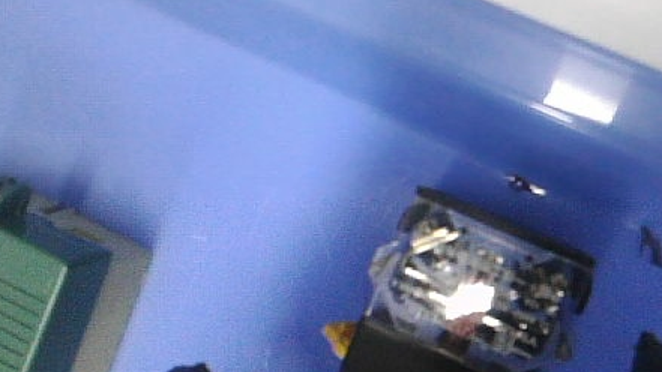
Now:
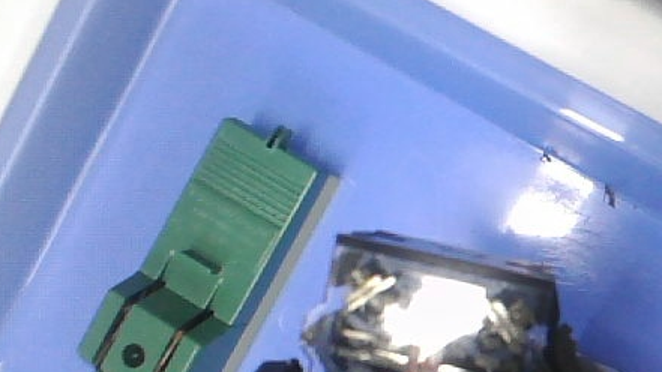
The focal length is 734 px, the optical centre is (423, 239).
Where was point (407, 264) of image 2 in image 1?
moved
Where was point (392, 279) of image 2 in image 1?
moved
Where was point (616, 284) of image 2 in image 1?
out of view
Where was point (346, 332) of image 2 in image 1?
moved
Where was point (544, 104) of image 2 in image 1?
[499, 89]
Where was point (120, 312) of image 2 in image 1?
out of view
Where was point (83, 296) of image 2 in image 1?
out of view
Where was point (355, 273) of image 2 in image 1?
moved
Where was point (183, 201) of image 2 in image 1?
out of view
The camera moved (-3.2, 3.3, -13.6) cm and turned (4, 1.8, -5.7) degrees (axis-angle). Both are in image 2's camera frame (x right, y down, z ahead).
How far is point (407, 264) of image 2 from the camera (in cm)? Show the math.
Match in image 1: it moved, so can't triangulate
Depth by eye ≈ 11.3 cm
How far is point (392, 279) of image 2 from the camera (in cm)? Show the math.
Match in image 1: it moved, so can't triangulate
Depth by eye ≈ 11.3 cm
